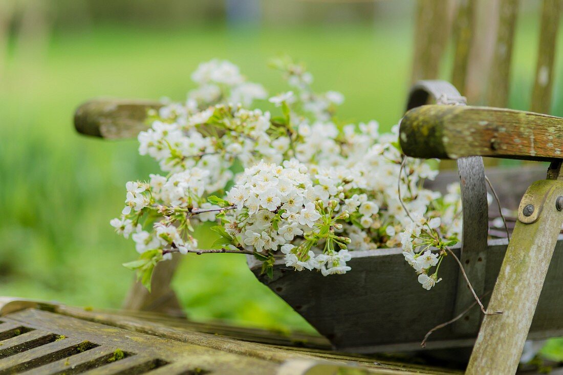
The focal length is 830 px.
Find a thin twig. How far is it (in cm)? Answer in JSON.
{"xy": [209, 251], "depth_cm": 88.4}
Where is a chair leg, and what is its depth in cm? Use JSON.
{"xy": [157, 292], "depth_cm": 132.4}
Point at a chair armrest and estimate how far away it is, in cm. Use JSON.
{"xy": [113, 117], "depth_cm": 120.1}
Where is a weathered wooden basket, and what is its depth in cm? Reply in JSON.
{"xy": [404, 300], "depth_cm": 96.5}
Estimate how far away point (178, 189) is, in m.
0.91
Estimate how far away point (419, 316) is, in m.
0.98
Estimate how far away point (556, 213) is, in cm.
84.6
